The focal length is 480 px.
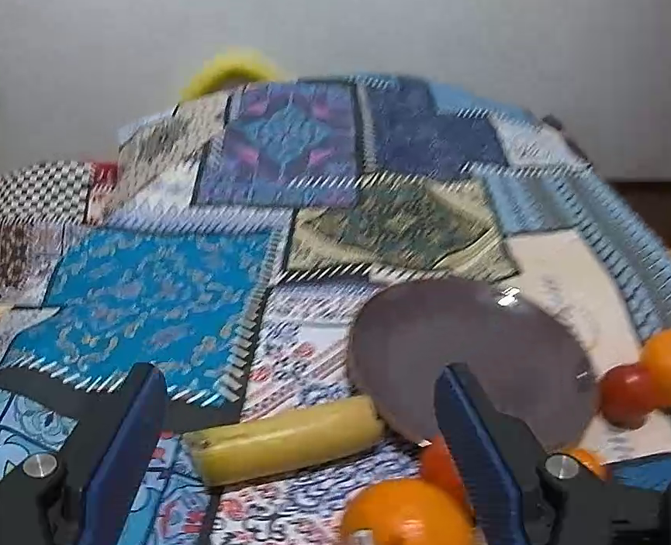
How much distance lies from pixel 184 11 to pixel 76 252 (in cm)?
105.3

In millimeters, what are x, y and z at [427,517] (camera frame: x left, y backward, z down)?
(-40, -179, 103)

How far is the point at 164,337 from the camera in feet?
1.128

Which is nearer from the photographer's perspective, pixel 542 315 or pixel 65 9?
pixel 542 315

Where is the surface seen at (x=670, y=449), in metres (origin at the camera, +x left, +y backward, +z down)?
(-0.249, -0.271, 0.133)

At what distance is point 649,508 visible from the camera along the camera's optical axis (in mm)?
65

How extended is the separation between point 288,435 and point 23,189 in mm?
815

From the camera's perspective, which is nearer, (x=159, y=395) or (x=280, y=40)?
(x=159, y=395)

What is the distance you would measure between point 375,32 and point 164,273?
1.230 meters

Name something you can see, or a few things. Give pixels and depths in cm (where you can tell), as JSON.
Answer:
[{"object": "banana", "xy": [287, 438], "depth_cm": 25.0}, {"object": "empty purple plate", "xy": [465, 353]}, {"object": "tomato", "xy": [628, 395], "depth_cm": 28.7}]

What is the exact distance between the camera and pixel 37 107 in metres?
1.259

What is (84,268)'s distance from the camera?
1.538ft

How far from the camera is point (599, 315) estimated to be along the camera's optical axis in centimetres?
38.8

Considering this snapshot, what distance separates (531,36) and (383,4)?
0.565 m

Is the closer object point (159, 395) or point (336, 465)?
point (159, 395)

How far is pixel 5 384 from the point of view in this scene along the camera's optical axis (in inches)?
10.95

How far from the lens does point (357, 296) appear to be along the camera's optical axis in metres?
0.395

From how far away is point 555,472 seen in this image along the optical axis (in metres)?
0.073
